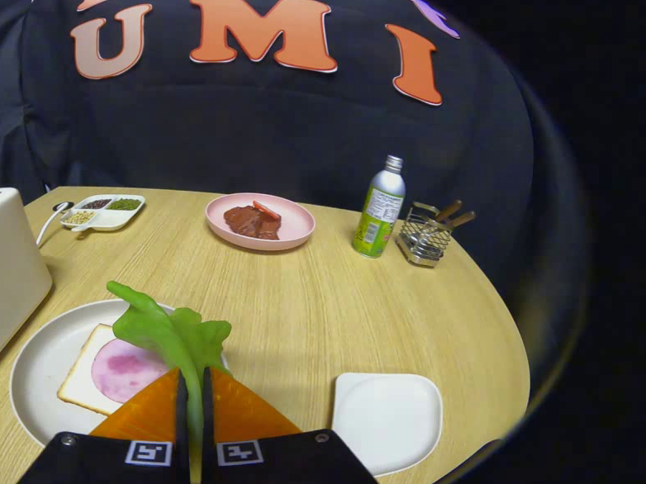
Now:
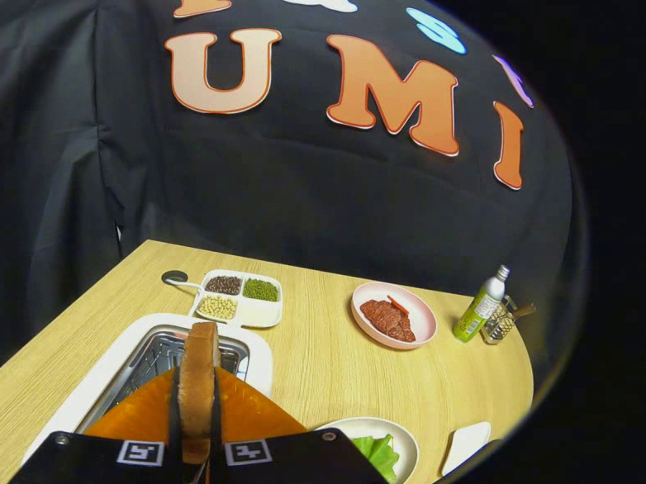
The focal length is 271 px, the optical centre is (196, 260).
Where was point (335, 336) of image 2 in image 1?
[181, 237]
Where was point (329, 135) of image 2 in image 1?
[199, 74]
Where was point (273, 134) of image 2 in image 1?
[152, 83]
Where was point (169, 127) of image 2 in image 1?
[83, 96]
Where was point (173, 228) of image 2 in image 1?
[92, 179]
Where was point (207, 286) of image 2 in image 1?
[82, 206]
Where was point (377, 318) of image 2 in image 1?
[235, 221]
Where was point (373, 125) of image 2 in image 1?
[235, 57]
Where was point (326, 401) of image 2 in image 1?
[139, 284]
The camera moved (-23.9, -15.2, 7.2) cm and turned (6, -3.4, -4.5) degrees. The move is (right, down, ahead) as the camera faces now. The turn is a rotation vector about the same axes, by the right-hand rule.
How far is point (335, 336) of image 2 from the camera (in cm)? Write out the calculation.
Match in image 1: (181, 237)
Lens distortion: too large to triangulate
Depth ≈ 41.1 cm
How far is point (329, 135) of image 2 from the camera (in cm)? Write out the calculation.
Match in image 1: (199, 74)
Lens distortion: too large to triangulate
Depth ≈ 53.0 cm
